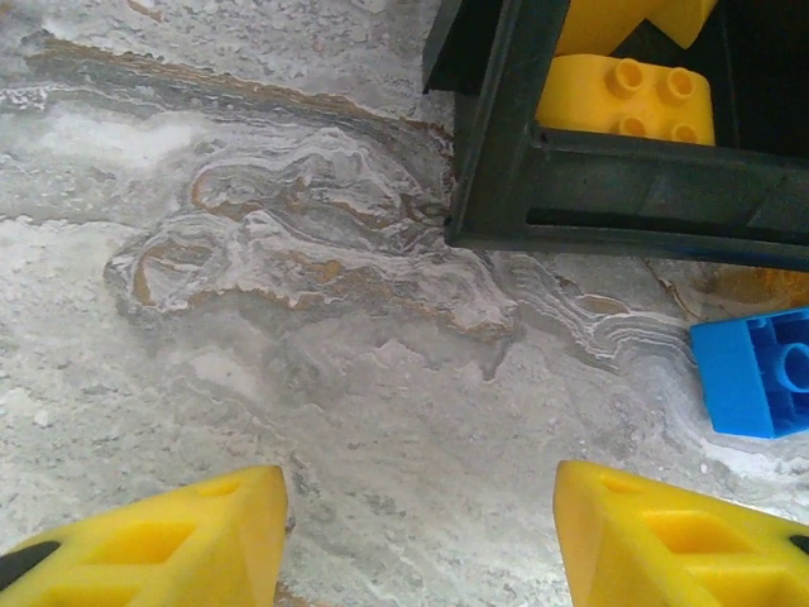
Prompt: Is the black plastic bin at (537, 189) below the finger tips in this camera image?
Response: No.

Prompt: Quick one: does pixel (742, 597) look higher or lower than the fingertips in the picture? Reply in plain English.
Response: Pixel (742, 597) is lower in the picture.

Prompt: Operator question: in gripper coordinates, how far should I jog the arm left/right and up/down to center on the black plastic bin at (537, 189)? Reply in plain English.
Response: Aligning the claw with the black plastic bin at (537, 189) in the gripper frame takes 2.5cm to the right and 4.9cm up.

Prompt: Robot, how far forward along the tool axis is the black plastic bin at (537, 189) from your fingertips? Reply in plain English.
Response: The gripper's remaining advance to be level with the black plastic bin at (537, 189) is 3.5cm.

